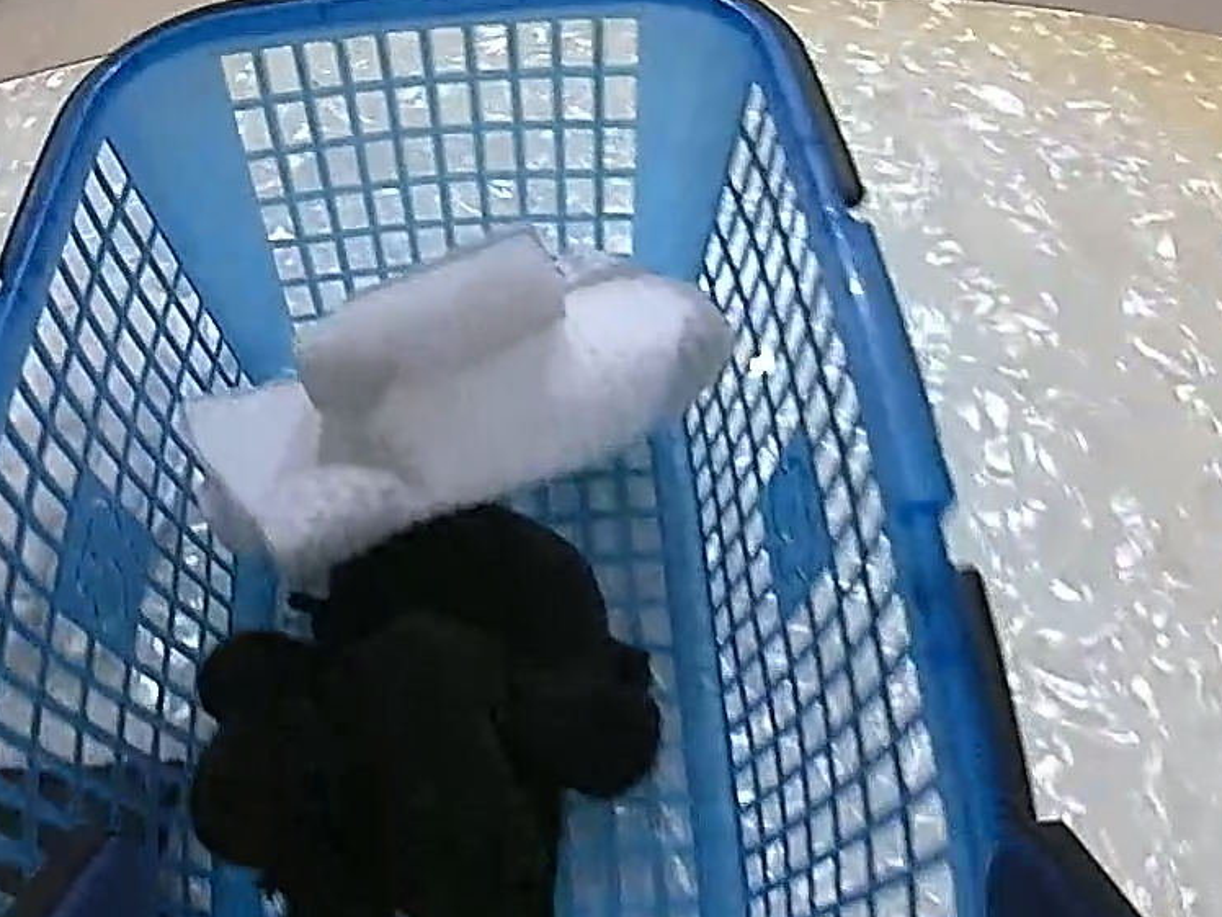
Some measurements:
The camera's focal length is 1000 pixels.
Suppose I mirror this picture across its horizontal axis. Would the black plush toy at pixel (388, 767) then appear on the left or right? left
To blur out the part of the blue basket at pixel (361, 139) for privacy, which half of the image should I blur, left or right? left
Hit the black plush toy sideways toward the farthest side edge of the frame. Which way is that, right or left? right
If a short strip of tape had to go all the way around its width, which is it less likely to reach around, the white cloth at pixel (479, 376) or the blue basket at pixel (361, 139)? the blue basket
Is the arm less likely to bump nearby things while moving the blue basket at pixel (361, 139) than while moving the white cloth at pixel (479, 376)? no
